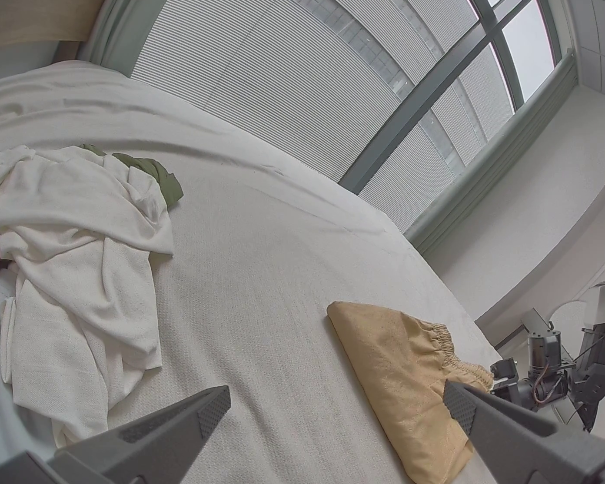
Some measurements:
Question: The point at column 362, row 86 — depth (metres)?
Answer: About 1.132 m from the camera.

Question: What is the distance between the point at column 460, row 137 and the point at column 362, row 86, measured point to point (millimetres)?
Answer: Roughly 834 mm in a straight line.

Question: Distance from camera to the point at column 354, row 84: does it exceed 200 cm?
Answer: No

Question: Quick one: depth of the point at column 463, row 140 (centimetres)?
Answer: About 136.4 cm.

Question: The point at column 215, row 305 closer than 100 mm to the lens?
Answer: No

